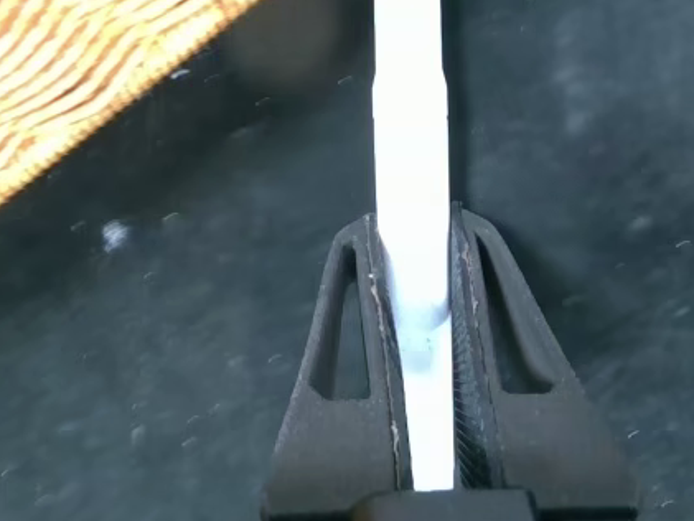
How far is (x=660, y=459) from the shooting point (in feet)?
0.421

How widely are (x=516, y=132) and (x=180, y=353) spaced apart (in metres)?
0.097

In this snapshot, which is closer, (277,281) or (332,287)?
(332,287)

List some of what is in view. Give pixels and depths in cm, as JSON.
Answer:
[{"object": "slim white marker", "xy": [407, 121], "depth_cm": 10.2}]

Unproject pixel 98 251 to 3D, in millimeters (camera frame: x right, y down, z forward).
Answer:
(-61, -2, 133)

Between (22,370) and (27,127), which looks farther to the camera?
(22,370)

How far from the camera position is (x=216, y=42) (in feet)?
0.402

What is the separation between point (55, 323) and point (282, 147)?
0.073 metres

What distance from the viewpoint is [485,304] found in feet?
0.289

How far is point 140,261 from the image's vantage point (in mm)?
132

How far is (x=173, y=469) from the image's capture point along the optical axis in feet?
0.459

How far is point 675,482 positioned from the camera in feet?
0.423

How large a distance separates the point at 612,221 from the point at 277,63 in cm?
8.6

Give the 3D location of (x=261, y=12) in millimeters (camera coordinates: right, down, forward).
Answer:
(-19, -57, 121)

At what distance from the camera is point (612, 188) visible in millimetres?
119

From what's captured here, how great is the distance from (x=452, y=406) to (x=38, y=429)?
0.108 metres

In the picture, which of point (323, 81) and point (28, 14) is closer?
point (28, 14)

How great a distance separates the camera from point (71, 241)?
5.25 inches
